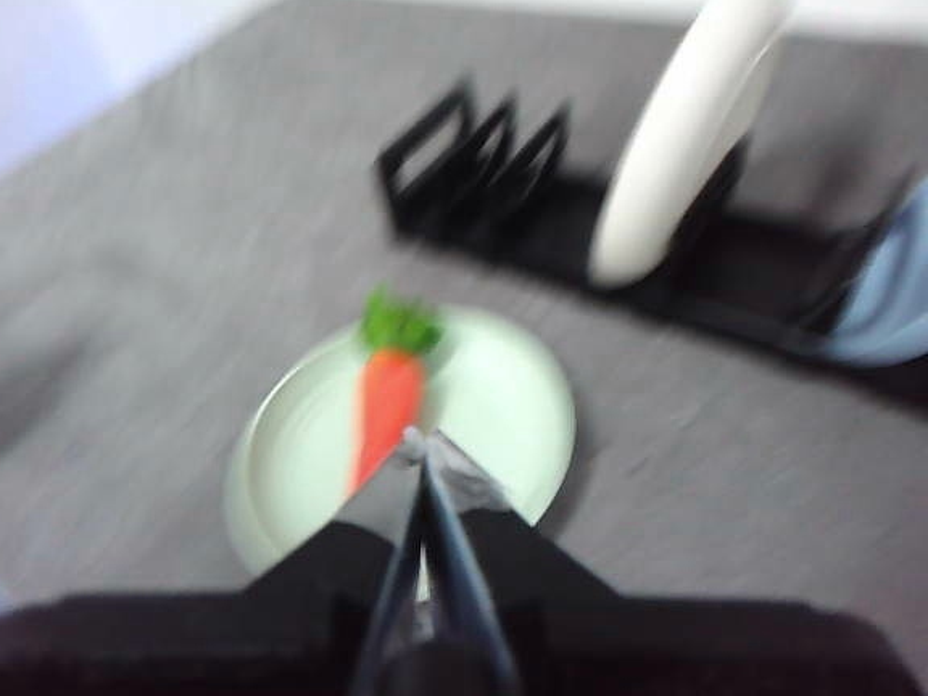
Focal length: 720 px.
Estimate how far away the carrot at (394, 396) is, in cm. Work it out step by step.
Real size ≈ 3.9 cm
Endpoints: (359, 386), (420, 404)
Size in the image = √((420 − 359)² + (404 − 386)²) = 64 px
Depth = focal length × real size ÷ size in the image = 720 × 3.9 ÷ 64 = 43.9 cm
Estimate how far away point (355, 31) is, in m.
0.909
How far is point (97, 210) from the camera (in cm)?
72.5
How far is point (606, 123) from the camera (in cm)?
66.3
